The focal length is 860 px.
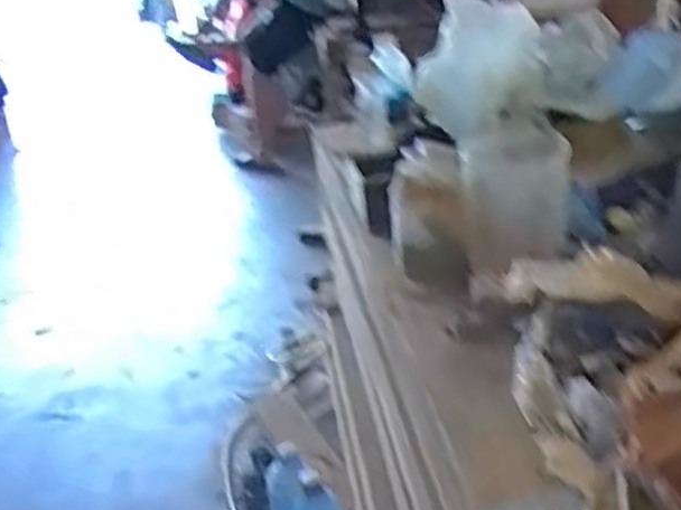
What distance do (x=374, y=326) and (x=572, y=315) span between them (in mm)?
495

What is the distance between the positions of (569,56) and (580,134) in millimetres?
153

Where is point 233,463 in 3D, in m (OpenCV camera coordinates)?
(-0.230, 0.453, 1.879)

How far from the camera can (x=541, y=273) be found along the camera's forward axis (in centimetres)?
80.2

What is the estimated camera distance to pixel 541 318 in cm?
80.2

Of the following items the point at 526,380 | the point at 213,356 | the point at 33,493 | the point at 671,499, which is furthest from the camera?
the point at 213,356

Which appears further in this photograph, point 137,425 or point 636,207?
point 137,425

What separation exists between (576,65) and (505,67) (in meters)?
0.11

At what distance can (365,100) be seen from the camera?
148.3 cm

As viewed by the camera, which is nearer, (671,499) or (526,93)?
(671,499)

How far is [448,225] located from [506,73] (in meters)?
0.38

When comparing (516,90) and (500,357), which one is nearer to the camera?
(500,357)

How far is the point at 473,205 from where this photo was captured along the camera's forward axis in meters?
1.00

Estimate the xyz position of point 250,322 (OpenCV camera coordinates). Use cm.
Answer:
(-27.7, 21.0, 268.5)

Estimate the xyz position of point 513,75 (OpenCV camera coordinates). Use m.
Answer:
(0.264, -0.274, 1.289)

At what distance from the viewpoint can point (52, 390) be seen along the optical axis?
7.452ft

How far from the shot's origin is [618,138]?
1.18 meters

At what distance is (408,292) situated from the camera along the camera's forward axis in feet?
3.28

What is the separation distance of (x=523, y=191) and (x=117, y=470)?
1302mm

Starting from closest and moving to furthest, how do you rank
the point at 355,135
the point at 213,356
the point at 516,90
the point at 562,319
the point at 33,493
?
the point at 562,319, the point at 516,90, the point at 355,135, the point at 33,493, the point at 213,356

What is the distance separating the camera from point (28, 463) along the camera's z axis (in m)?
2.00

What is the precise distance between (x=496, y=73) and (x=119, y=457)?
4.024 ft

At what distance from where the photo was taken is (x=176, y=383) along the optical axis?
2.25 metres
